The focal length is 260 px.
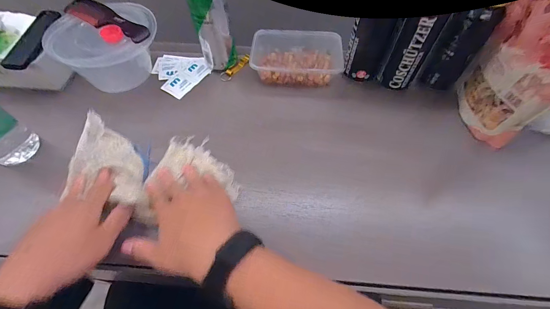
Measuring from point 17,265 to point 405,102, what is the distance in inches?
23.34

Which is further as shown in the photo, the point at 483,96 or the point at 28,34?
the point at 28,34

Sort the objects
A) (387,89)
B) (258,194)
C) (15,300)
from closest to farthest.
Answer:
(15,300) < (258,194) < (387,89)

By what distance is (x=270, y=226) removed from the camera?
356 millimetres

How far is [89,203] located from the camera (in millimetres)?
324

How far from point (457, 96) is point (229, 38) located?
432mm

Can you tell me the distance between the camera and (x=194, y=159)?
0.409m

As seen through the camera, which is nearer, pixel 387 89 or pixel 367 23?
pixel 367 23

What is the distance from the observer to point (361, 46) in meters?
0.448

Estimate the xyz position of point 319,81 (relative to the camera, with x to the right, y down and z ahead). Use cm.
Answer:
(8.4, -13.9, 49.8)

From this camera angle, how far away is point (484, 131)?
42.6 centimetres

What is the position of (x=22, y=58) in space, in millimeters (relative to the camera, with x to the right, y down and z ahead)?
(-428, -163, 443)

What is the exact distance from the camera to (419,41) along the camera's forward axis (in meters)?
0.400

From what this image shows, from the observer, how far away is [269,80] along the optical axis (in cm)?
50.3

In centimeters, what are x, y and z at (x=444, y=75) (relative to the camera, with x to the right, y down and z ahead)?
(30.0, -13.9, 46.3)

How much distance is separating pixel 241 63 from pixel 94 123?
11.20 inches

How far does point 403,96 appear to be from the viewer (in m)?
0.499

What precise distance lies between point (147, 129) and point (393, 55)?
1.443 ft

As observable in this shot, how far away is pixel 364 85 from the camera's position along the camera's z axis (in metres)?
0.500

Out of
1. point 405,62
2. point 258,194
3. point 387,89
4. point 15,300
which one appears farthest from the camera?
point 387,89

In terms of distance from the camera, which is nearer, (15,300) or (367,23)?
(15,300)

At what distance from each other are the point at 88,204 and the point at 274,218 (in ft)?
0.769

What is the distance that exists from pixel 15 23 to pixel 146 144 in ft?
1.251
